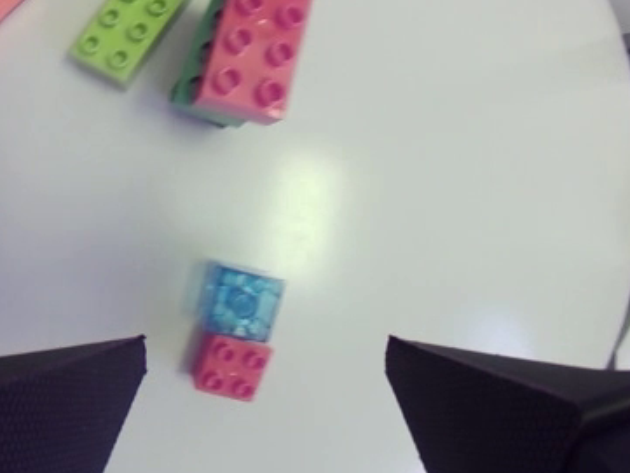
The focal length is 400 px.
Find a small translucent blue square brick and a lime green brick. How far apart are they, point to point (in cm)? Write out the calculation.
Small translucent blue square brick: pixel (241, 292), depth ≈ 18.4 cm
Lime green brick: pixel (124, 30), depth ≈ 15.4 cm
Offset across the image ≈ 13.1 cm
Depth offset = 18.4 - 15.4 = 3.0 cm
Total distance = √(offset across the image² + depth offset²) = √(13.1² + 3.0²) = 13.4 cm
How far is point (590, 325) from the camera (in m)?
0.330
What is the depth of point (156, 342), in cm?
19.3
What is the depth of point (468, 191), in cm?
24.4
